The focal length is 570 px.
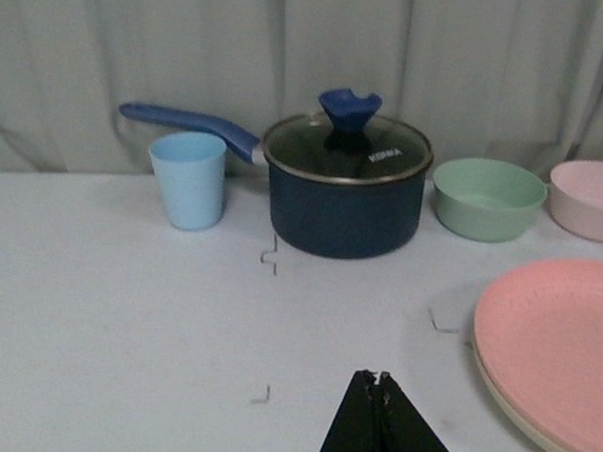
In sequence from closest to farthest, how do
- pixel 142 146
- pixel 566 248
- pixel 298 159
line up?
pixel 298 159 → pixel 566 248 → pixel 142 146

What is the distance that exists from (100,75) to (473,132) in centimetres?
41.1

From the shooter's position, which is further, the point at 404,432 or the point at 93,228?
the point at 93,228

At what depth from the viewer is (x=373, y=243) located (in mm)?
554

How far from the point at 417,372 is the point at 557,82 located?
379mm

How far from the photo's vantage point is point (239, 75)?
617 millimetres

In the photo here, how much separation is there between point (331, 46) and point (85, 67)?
0.258m

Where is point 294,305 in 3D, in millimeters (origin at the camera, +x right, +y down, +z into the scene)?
(-6, 70, 503)

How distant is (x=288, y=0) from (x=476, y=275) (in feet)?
1.055

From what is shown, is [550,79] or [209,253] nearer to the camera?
[209,253]

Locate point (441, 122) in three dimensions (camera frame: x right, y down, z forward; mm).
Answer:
(157, -116, 644)

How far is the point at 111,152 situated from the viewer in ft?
2.218

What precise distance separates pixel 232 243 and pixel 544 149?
1.248ft

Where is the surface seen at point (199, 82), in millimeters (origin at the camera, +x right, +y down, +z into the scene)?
(-108, -153, 620)

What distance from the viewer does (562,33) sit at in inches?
23.23

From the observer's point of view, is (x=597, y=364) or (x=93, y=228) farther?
(x=93, y=228)

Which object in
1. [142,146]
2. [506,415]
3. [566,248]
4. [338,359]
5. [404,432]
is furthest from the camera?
[142,146]

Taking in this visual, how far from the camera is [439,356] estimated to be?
447 millimetres

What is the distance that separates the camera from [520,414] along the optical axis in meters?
0.358

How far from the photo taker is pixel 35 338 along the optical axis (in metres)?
0.464

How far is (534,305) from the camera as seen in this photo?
18.68 inches

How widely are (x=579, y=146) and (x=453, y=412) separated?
0.410 meters

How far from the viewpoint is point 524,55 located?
603 millimetres
